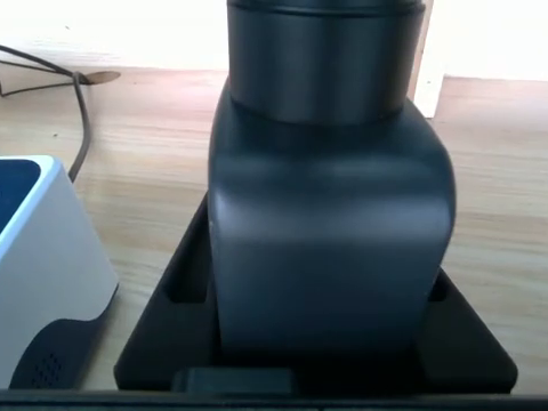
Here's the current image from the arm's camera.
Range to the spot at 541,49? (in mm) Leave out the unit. 350
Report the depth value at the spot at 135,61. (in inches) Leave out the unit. 18.8
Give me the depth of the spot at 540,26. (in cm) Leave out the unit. 34.1
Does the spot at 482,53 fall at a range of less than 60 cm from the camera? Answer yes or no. yes
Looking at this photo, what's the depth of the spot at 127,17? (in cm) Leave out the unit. 44.8
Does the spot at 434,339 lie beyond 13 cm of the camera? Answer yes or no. no
